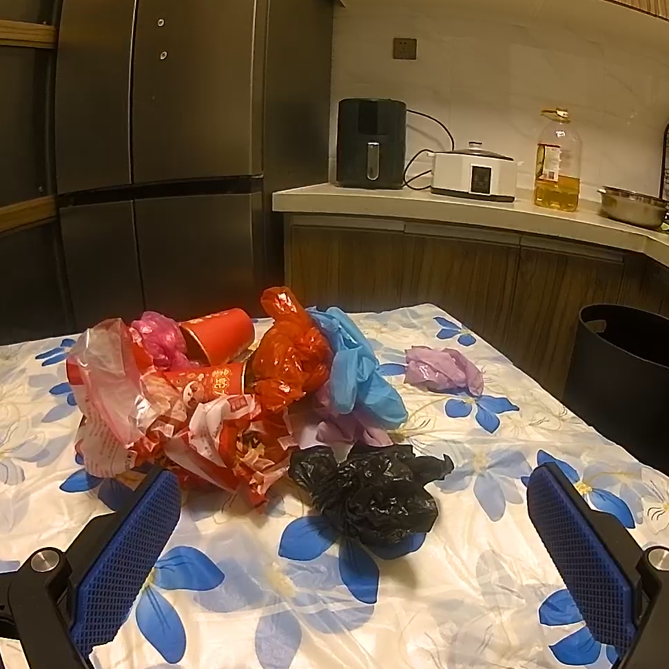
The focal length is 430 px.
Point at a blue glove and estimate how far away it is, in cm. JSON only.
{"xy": [355, 380], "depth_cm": 33.7}
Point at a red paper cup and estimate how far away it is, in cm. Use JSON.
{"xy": [222, 337], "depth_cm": 46.7}
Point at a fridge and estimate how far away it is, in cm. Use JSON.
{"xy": [195, 57], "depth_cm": 79.7}
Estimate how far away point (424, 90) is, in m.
1.330
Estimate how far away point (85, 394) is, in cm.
23.6
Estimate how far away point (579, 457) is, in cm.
36.0
